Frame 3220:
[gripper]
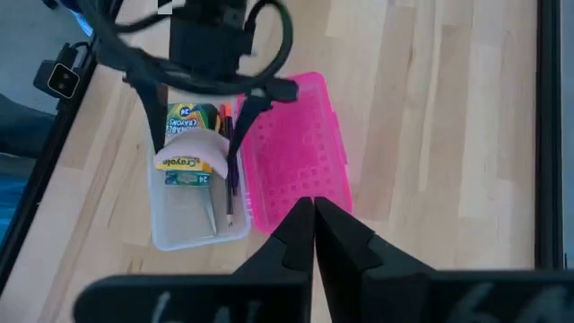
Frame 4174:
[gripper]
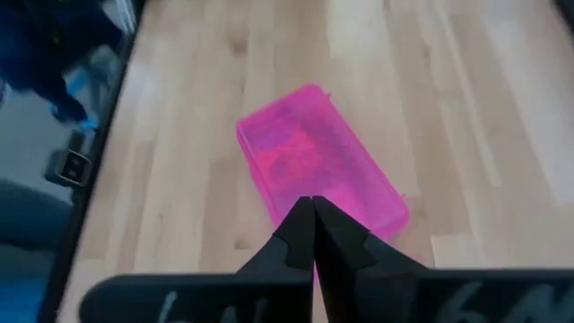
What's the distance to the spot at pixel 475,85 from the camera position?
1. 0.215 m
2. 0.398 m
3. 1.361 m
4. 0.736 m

2

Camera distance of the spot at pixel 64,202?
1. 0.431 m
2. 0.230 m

1

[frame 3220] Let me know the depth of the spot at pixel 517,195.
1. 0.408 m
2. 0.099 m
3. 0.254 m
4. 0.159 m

1

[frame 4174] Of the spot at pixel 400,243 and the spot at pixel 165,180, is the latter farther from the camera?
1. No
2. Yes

2

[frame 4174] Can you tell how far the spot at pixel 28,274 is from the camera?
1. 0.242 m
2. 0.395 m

2

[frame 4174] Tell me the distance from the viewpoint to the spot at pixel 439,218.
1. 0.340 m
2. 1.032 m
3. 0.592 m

1

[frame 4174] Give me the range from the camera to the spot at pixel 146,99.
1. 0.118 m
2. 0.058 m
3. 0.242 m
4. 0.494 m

4

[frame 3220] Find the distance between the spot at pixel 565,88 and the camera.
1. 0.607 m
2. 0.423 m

2

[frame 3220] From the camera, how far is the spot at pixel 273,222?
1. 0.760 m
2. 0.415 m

2

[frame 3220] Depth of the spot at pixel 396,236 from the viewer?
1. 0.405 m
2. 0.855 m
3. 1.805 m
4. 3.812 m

1

